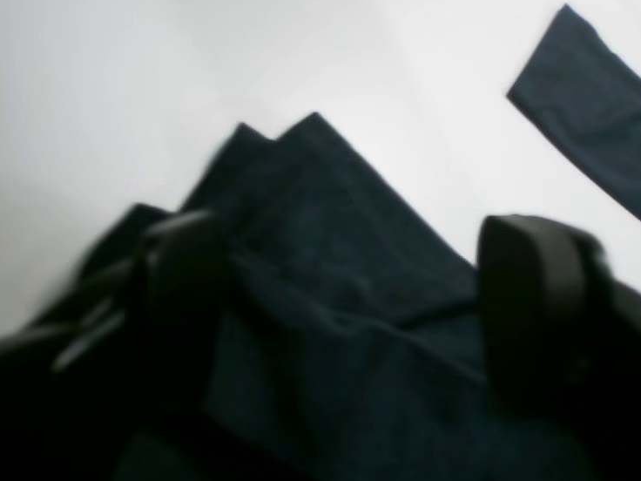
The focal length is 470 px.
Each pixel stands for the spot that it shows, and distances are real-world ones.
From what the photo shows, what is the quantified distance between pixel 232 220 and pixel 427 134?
0.351 ft

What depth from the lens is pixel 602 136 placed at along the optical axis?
28.1 centimetres

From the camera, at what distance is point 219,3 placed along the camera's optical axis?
8.32 inches

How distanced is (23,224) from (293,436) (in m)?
0.111

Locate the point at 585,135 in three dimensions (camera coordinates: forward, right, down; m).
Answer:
(0.275, 0.158, -0.062)

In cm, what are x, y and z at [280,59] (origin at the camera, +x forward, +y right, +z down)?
(21.3, -1.7, -7.8)

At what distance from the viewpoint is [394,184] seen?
0.697 feet

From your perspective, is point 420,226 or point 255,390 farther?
point 420,226

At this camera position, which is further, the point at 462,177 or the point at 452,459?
the point at 462,177

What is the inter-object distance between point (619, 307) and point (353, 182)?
141mm

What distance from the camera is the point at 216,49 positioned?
203mm

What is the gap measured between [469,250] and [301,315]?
9.0 centimetres

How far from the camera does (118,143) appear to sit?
17.6 cm

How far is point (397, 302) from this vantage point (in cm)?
19.0

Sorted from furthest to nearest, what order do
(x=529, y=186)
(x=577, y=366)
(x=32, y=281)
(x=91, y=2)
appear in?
1. (x=529, y=186)
2. (x=91, y=2)
3. (x=32, y=281)
4. (x=577, y=366)

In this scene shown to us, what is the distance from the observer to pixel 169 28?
199mm

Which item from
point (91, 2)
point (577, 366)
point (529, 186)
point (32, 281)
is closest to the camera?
point (577, 366)

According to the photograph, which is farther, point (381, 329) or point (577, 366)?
point (381, 329)

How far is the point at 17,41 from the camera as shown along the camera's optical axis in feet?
0.576

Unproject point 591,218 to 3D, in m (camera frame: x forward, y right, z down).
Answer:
(0.254, 0.151, -0.012)

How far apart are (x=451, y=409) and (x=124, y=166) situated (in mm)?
152

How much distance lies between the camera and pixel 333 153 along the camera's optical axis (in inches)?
8.07

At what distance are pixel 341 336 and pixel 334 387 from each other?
1.9 cm
